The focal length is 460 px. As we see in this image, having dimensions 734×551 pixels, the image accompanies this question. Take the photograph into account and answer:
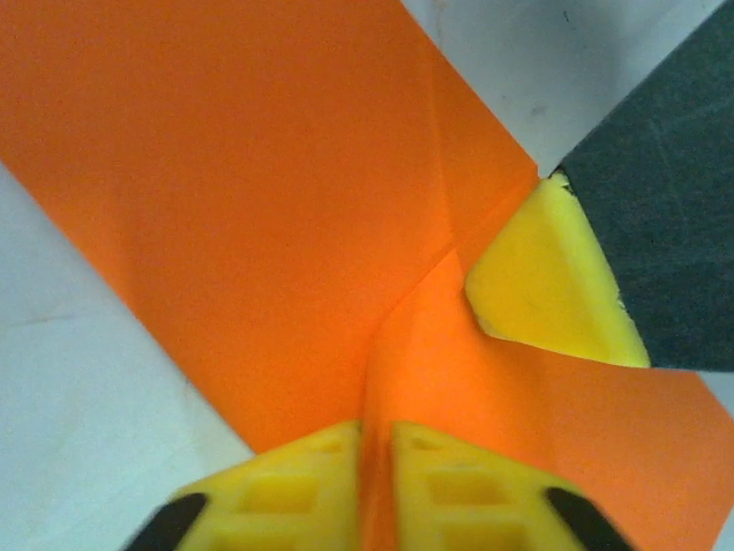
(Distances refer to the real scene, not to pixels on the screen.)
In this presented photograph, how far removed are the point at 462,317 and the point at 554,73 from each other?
0.08 metres

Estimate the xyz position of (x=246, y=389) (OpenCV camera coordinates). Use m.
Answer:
(-0.025, 0.023, 0.093)

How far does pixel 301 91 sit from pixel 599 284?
0.08m

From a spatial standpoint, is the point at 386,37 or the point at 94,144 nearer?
the point at 94,144

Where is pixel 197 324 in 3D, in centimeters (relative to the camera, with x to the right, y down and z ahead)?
(-3.4, 1.0, 9.2)

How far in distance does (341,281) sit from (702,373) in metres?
0.11

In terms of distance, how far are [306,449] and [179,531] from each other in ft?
0.08

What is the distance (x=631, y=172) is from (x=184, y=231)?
0.274 ft

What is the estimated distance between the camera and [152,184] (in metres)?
0.10

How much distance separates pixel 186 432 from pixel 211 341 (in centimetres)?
1.8

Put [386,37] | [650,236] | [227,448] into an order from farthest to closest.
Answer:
[386,37], [227,448], [650,236]

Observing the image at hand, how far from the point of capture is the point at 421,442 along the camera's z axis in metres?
0.08

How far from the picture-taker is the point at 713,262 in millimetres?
64

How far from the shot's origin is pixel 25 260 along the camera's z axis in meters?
0.09

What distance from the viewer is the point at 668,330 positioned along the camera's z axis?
0.07 meters

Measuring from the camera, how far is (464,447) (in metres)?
0.08

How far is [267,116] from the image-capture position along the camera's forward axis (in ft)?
0.34

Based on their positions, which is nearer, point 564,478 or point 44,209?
point 44,209

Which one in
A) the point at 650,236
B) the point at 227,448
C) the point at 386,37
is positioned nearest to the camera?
the point at 650,236

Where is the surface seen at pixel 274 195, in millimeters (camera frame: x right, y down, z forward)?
(-21, -18, 101)

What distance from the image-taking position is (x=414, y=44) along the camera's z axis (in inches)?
4.70

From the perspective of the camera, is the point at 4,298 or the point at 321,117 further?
the point at 321,117

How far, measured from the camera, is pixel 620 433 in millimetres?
116
